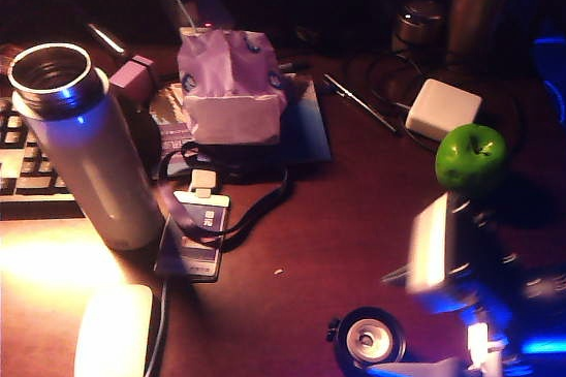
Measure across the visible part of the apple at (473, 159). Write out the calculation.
Actual size ≈ 7.6 cm
Edges: (438, 148), (506, 170)
Size in pixels = √((506 − 438)² + (170 − 148)²) = 71 px
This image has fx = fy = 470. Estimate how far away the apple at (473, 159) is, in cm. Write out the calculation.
Depth = focal length × actual size ÷ size in pixels = 470 × 7.6 ÷ 71 = 50.3 cm
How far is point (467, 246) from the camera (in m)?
0.272
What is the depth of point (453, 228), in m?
0.270
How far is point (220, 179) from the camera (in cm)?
54.4
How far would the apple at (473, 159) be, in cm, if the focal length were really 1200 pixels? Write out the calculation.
Depth = focal length × actual size ÷ size in pixels = 1200 × 7.6 ÷ 71 = 128.5 cm
